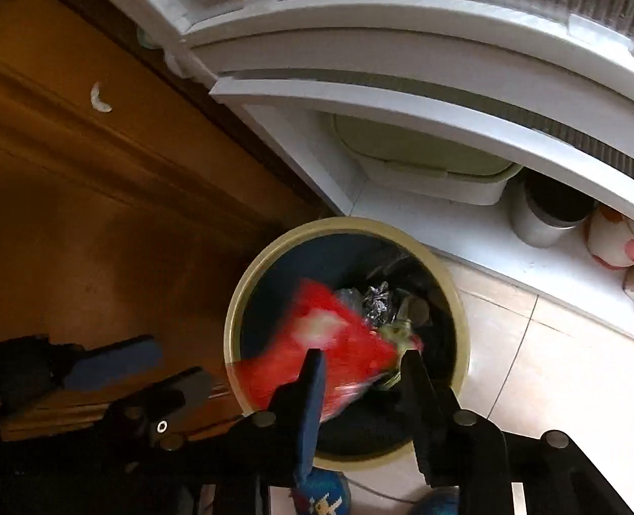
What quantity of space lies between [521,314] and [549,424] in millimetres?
214

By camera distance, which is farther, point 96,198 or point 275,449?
point 96,198

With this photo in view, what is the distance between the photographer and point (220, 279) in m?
0.382

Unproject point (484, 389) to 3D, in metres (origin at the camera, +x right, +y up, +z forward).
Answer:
(0.276, -0.219, 0.432)

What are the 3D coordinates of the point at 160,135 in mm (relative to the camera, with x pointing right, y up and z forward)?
(-135, 104, 228)

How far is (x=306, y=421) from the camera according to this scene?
3.01 inches

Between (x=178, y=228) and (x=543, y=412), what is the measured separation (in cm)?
60.4

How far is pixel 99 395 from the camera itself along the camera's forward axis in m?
0.245

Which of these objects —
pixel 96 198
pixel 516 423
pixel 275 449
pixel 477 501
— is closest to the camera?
pixel 477 501

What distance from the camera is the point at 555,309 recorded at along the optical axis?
0.406 metres

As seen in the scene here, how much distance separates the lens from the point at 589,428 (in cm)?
33.1

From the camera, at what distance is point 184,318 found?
0.346 m

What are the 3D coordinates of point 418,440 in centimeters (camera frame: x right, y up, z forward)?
(2.7, -5.1, 7.3)

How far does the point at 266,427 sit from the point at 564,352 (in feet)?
1.780

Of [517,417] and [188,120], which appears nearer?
[188,120]

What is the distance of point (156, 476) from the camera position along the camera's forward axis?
0.055 meters

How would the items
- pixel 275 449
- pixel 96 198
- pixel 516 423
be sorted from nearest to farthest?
pixel 275 449
pixel 96 198
pixel 516 423

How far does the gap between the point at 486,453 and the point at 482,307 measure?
1.537ft

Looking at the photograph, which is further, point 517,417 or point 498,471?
point 517,417

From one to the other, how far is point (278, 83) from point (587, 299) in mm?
506

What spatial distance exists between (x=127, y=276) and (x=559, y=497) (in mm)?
322

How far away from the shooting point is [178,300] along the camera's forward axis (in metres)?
0.331

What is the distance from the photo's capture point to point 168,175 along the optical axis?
256mm
